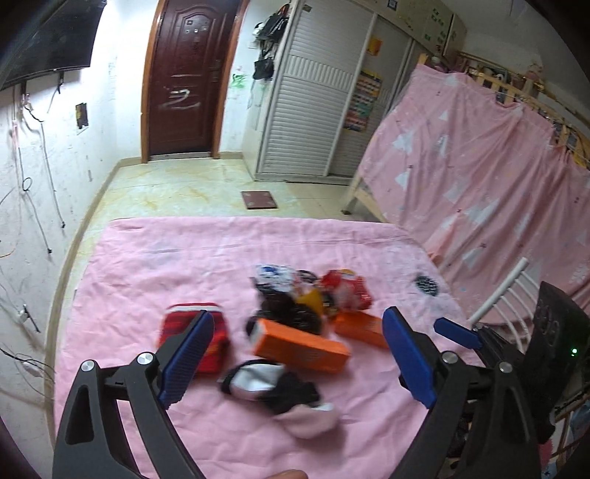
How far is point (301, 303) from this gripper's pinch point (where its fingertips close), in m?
0.082

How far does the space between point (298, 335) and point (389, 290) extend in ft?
0.622

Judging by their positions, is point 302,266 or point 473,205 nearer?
point 302,266

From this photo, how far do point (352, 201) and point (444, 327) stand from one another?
1.829m

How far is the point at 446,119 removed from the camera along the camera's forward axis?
3.514 feet

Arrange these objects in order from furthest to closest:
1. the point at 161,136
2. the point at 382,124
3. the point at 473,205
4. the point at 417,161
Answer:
the point at 161,136, the point at 382,124, the point at 417,161, the point at 473,205

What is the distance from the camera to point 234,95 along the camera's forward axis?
187.2 centimetres

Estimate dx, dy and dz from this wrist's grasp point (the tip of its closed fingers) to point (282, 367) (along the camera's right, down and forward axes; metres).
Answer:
(-0.011, 0.058, 0.034)

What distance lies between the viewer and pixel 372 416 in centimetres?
17.2

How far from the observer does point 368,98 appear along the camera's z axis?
72.69 inches

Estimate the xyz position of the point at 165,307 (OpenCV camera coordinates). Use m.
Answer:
(-0.142, 0.061, 0.211)

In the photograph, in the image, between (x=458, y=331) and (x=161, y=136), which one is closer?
(x=458, y=331)

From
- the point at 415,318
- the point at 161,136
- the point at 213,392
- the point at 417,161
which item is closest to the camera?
the point at 213,392

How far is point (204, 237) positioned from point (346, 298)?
20.9cm

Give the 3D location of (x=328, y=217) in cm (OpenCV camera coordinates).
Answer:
(27.4, -28.6, 189.6)

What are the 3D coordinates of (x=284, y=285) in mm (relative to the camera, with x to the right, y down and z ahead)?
(-12, 35, 230)

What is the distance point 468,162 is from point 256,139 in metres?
1.731

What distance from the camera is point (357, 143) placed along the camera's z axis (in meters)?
2.225

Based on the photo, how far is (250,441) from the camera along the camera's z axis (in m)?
0.137

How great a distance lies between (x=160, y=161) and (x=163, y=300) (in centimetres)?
246.5

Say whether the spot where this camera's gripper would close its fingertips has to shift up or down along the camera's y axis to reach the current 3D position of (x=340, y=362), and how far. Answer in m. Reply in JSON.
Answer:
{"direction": "down", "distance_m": 0.071}

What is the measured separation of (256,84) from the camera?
168.2cm

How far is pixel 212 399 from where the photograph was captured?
0.518ft

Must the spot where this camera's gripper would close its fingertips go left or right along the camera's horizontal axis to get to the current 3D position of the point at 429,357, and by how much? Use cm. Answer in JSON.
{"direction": "right", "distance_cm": 5.0}

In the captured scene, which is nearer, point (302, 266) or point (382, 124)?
point (302, 266)

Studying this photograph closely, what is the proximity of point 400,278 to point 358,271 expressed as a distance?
0.079 m

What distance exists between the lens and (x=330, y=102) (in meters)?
1.738
